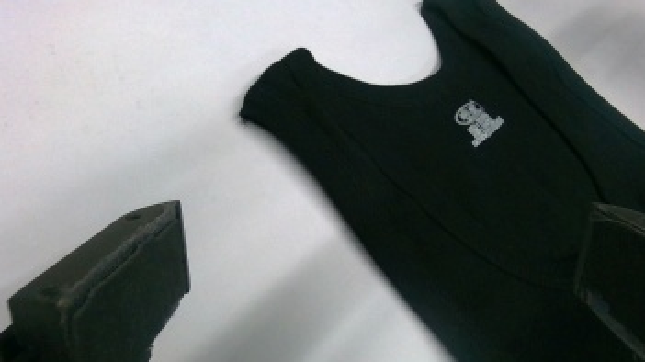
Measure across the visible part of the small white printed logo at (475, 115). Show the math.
True size ≈ 2.4 cm
Edges: (466, 103), (490, 135)
Size in the image = √((490 − 466)² + (135 − 103)²) = 40 px
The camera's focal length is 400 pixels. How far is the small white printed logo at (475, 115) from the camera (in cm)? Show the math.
Distance from the camera = focal length × true size ÷ size in the image = 400 × 2.4 ÷ 40 = 24.0 cm
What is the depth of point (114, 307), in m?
0.064
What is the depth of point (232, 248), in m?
0.158
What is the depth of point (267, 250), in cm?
16.2
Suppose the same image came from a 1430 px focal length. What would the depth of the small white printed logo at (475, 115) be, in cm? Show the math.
Distance from the camera = focal length × true size ÷ size in the image = 1430 × 2.4 ÷ 40 = 85.8 cm
